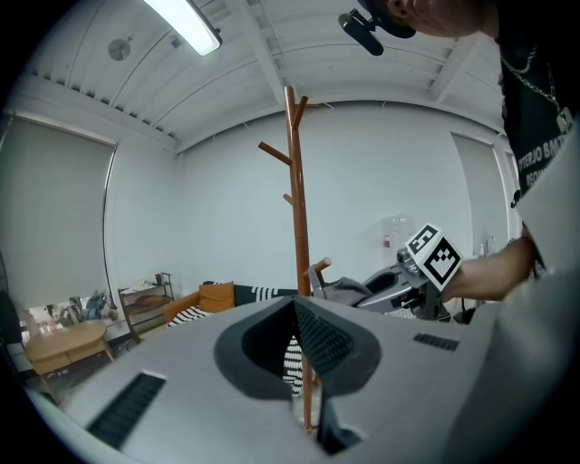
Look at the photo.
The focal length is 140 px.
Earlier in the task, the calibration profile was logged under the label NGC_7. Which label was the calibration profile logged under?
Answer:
NGC_7
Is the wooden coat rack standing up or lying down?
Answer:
Standing upright
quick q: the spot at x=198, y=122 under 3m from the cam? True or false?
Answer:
True
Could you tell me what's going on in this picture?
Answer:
A wide-angle view from a gripper shows a wooden coat rack in a white-walled room, with a person at the right beside a device carrying black-and-white marker patterns.
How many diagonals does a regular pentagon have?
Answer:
A regular pentagon has five diagonals.
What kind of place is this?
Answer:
An indoor room with white walls
